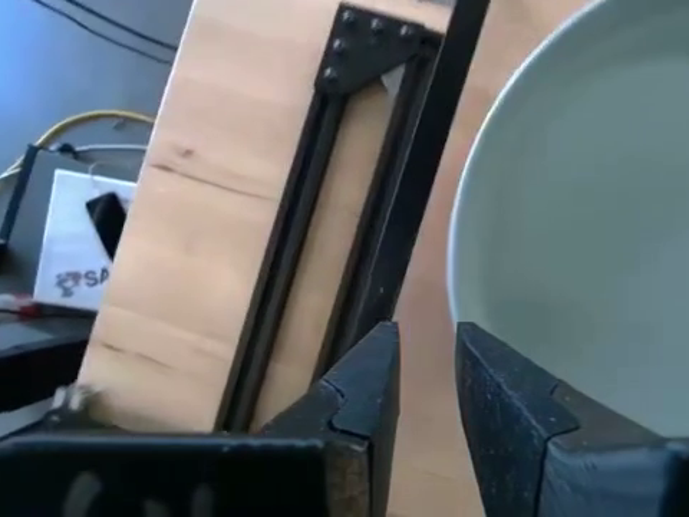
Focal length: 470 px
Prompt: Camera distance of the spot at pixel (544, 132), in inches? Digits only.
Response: 6.0

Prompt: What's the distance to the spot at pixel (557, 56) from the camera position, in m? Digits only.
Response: 0.142

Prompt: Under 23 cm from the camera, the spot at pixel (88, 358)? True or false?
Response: false

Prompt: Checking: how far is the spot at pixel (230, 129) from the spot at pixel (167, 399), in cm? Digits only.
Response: 20.2

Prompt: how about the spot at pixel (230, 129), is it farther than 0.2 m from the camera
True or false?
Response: true

